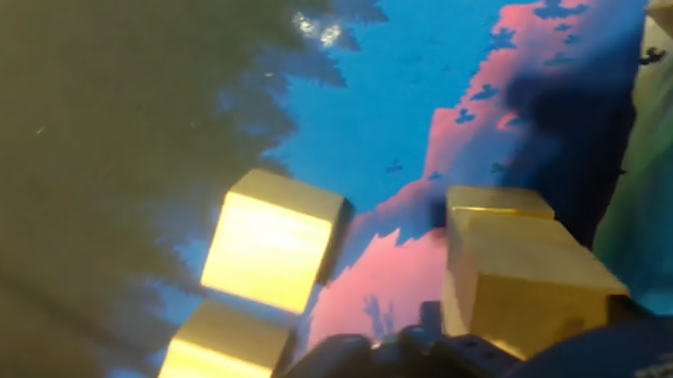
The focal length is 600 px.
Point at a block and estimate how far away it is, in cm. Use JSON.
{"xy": [280, 213], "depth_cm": 33.9}
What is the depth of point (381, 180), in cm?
39.5
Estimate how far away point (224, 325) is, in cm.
38.4
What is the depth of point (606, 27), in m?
0.38
